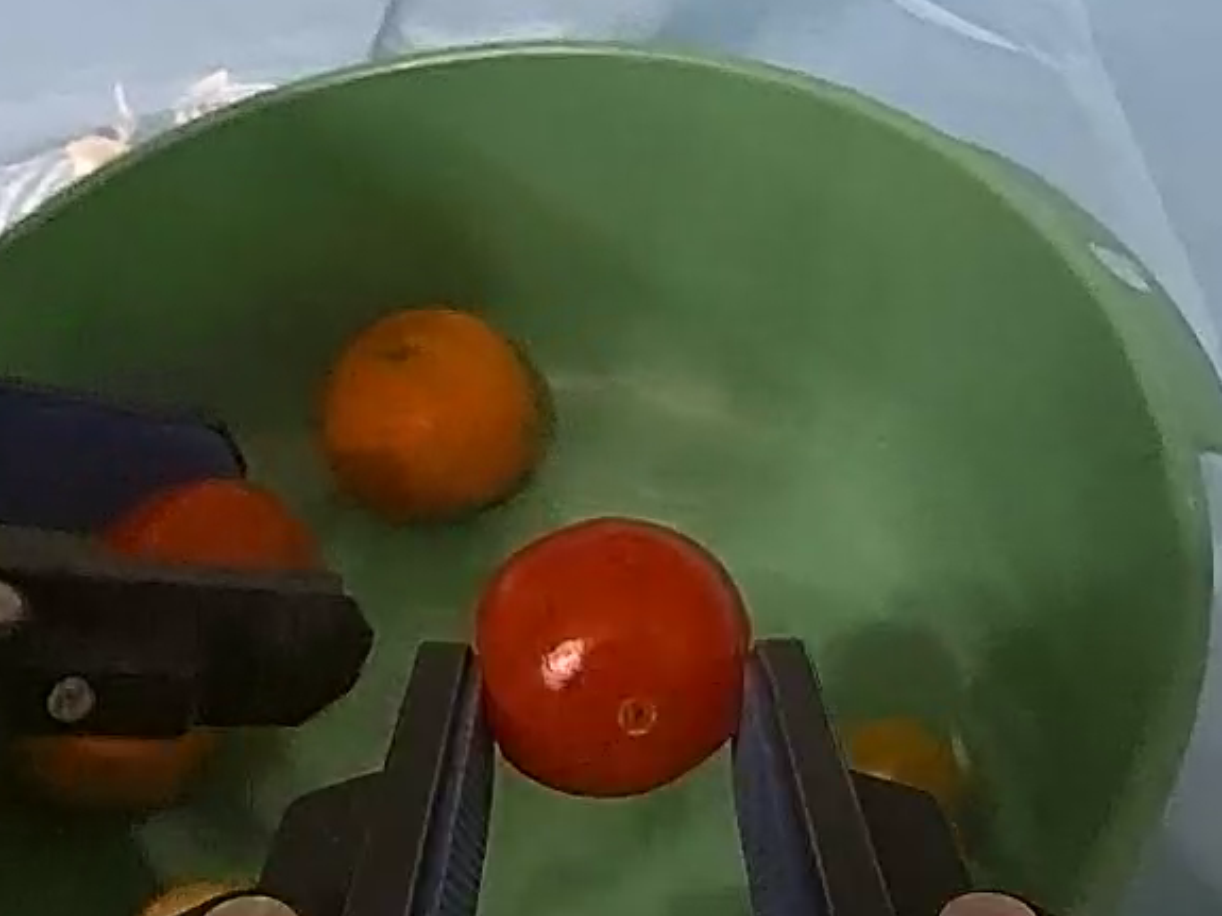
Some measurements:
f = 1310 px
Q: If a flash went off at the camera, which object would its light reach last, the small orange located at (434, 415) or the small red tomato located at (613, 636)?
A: The small orange
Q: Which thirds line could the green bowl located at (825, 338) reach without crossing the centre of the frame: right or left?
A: Right
